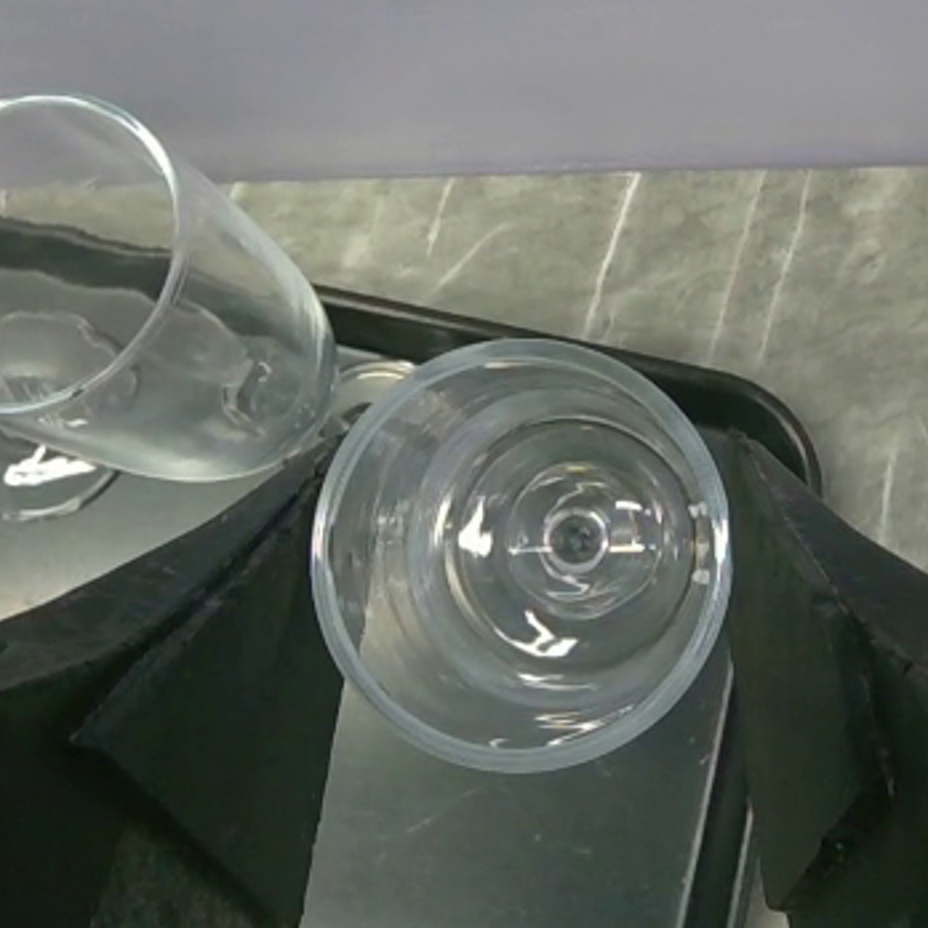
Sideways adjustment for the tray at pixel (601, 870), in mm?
right 13 mm
